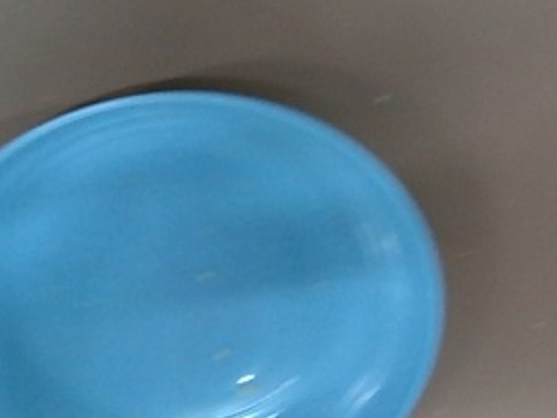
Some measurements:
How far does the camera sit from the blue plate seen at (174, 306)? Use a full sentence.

In camera coordinates, the blue plate seen at (174, 306) has a depth of 322 mm.

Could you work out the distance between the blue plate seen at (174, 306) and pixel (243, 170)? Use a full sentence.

In the real scene, the blue plate seen at (174, 306) and pixel (243, 170) are separated by 66 mm, point to point.

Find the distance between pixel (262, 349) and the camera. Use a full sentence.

As far as I can tell, pixel (262, 349) is 335 mm from the camera.

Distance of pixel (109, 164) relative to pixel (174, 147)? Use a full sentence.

The Euclidean distance from pixel (174, 147) to pixel (109, 164) measures 24 mm.

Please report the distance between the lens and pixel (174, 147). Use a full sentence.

Looking through the camera, pixel (174, 147) is about 288 mm away.

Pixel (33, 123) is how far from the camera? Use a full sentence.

The picture puts pixel (33, 123) at a depth of 289 mm.

